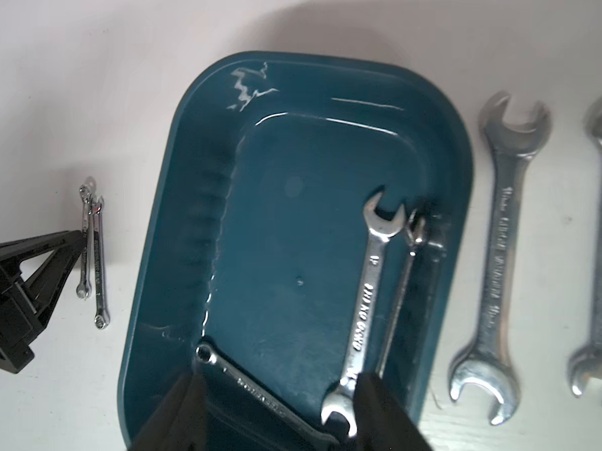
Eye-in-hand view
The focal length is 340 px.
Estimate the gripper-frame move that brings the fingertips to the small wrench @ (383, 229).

6.9 centimetres to the right; 2.6 centimetres down; 12.3 centimetres forward

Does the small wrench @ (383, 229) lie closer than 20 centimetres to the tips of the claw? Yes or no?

yes

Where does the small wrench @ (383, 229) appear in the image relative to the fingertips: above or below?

above

